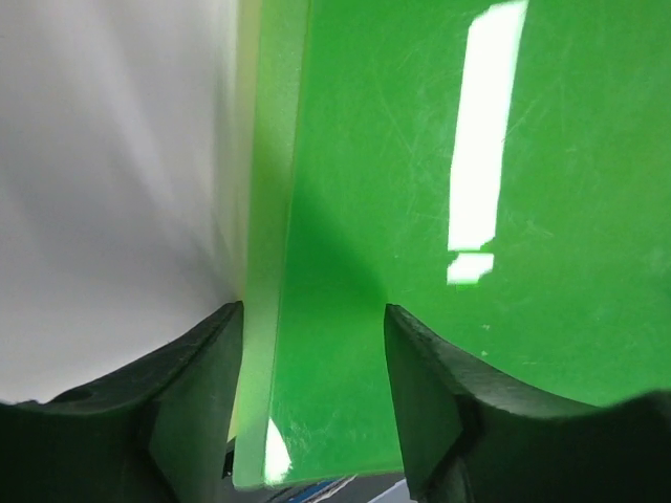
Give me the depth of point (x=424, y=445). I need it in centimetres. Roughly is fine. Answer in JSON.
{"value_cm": 10}

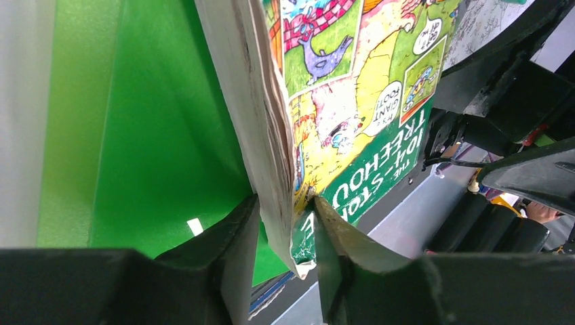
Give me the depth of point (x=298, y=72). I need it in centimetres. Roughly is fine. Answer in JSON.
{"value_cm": 10}

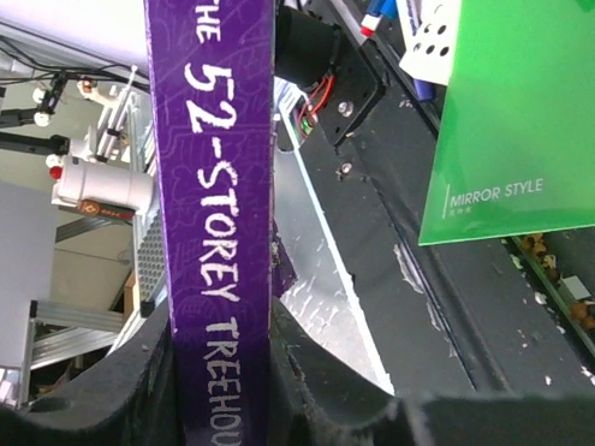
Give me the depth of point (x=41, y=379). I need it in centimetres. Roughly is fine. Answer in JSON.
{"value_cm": 245}

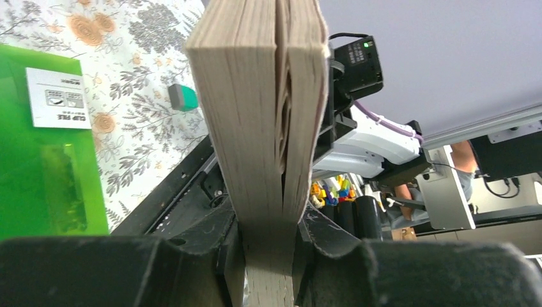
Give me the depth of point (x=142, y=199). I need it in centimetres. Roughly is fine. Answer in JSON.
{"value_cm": 39}

